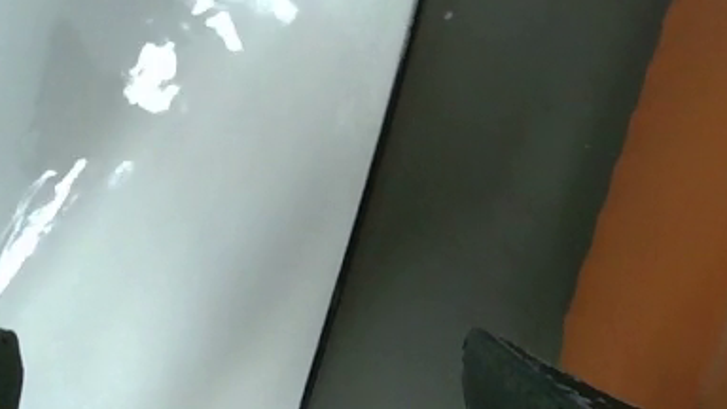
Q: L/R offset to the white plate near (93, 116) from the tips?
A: Left 0.056 metres
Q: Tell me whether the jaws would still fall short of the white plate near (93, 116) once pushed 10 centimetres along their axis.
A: Yes
